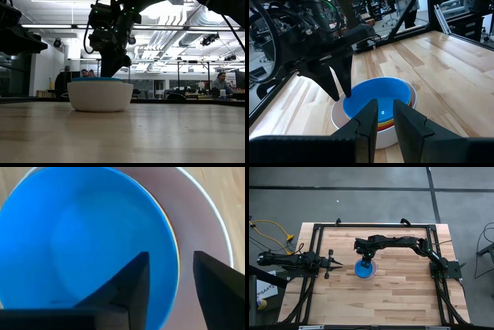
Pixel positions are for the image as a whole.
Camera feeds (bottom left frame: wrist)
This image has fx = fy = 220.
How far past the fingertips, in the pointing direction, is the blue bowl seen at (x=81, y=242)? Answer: Measured along the approach axis, the fingertips are short of the blue bowl seen at (x=81, y=242) by 0.054 metres.
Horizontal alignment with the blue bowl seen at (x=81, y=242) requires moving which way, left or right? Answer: From the hand's current position, the blue bowl seen at (x=81, y=242) is to the left.
